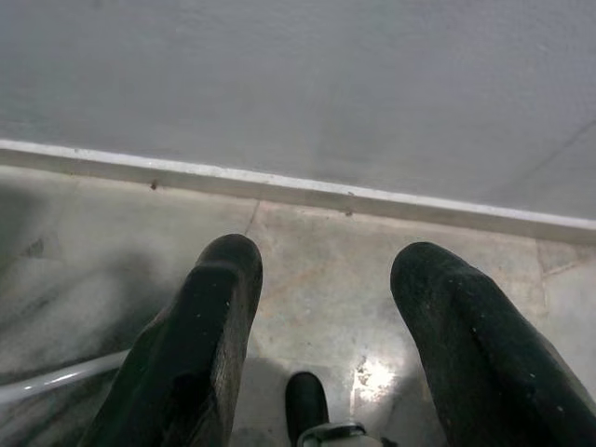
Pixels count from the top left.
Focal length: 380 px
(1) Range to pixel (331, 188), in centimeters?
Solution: Depth: 68.3 cm.
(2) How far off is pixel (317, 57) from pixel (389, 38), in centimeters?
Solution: Around 7.4 cm, point to point.
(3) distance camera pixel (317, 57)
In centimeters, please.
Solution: The depth is 38.6 cm.
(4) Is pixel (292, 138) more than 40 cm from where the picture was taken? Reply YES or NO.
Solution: YES
